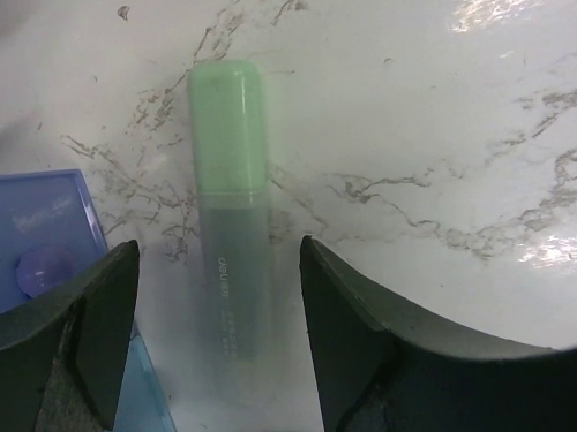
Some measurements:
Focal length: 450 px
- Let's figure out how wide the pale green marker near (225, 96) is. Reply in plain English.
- To fit around the pale green marker near (225, 96), the fingers should spread 2.2 centimetres.
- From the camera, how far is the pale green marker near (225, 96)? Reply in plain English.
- From where the picture was taken, the pale green marker near (225, 96) is about 14.4 centimetres away.
